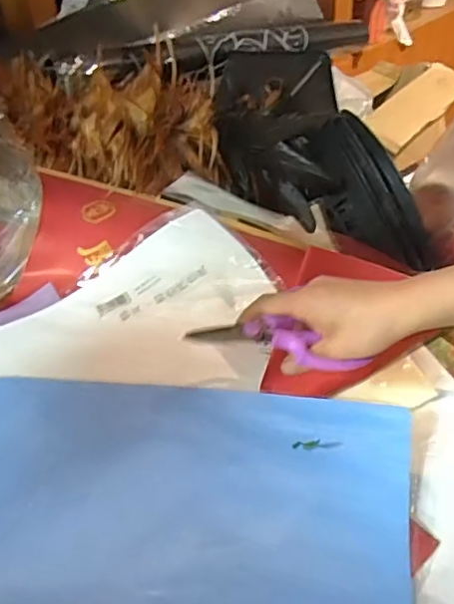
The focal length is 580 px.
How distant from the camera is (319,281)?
46.0 cm

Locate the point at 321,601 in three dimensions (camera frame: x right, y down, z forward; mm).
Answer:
(75, 239, 451)

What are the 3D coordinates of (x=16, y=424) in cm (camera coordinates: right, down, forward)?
(-20.5, 11.9, 56.4)

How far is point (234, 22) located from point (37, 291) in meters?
0.55

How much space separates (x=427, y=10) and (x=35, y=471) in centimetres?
163.6

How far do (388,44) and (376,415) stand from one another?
1.26 metres

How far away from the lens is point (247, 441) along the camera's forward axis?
1.803 feet

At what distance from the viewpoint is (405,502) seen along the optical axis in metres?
0.51

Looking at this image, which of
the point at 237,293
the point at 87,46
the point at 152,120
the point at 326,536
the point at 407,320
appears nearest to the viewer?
the point at 407,320

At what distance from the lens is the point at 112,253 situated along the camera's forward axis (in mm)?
704

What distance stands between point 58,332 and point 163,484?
225 millimetres

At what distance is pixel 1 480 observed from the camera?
523mm

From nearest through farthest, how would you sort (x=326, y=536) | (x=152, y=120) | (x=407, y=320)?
(x=407, y=320), (x=326, y=536), (x=152, y=120)

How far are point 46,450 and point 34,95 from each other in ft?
1.22

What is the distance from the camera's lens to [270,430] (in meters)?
0.55

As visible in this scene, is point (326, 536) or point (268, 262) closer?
point (326, 536)

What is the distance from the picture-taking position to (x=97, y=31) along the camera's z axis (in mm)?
899

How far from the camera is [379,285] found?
1.441 feet

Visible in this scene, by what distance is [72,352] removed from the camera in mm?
638

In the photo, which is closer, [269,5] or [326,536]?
[326,536]

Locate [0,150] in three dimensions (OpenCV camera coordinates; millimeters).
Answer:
(-263, -176, 688)

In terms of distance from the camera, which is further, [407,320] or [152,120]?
[152,120]

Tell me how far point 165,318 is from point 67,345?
11.3cm
